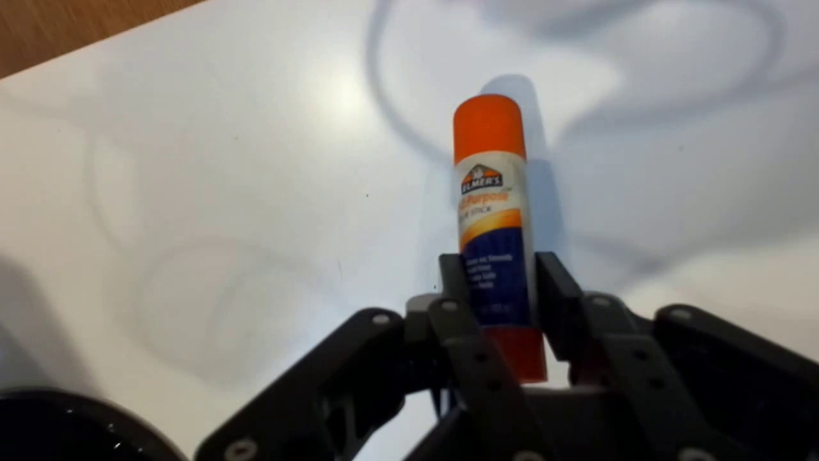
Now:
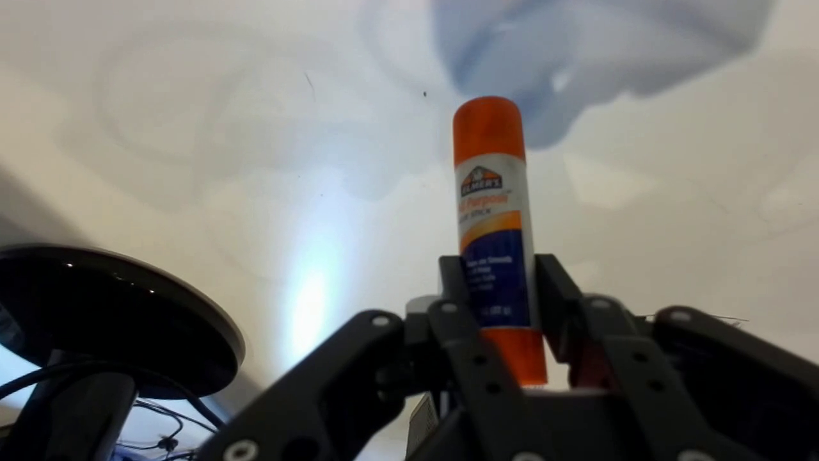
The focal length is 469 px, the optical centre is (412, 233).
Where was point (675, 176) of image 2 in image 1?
hidden
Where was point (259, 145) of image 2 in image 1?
[285, 316]
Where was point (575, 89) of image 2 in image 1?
hidden
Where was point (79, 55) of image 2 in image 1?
[160, 227]
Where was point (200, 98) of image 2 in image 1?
[246, 270]
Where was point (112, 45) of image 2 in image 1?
[189, 223]
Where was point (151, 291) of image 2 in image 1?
[139, 452]
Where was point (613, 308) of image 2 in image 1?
on the gripper
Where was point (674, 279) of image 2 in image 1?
out of view
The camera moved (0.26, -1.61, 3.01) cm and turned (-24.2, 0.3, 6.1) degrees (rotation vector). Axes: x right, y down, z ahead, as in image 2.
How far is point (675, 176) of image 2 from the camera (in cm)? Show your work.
Match in image 1: hidden, so can't triangulate
Estimated depth ≈ 26.6 cm
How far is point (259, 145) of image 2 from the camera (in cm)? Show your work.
Match in image 1: (285, 316)
Lens distortion: small
Without the rotation = (285, 316) rotated by (24.2, -0.3, -6.1) degrees = (280, 129)
Shift in x = 280 − 259 = 21 px
Pixels from centre = 280 − 412 = -132 px
Depth = (focal length × move right − pixels from centre × move ahead) ÷ shift = (469 × 0.26 − (-132) × 3.01) ÷ 21 = (121.94 − (-397.32)) ÷ 21 = 519.26 ÷ 21 = 24.7 cm
